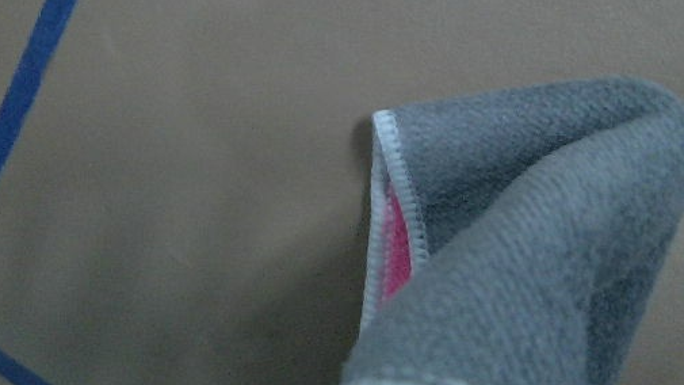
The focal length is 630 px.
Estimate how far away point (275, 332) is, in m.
0.207
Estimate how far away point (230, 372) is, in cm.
21.4
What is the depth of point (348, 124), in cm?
18.6
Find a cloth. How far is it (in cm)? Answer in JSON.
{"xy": [542, 194], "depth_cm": 12.1}
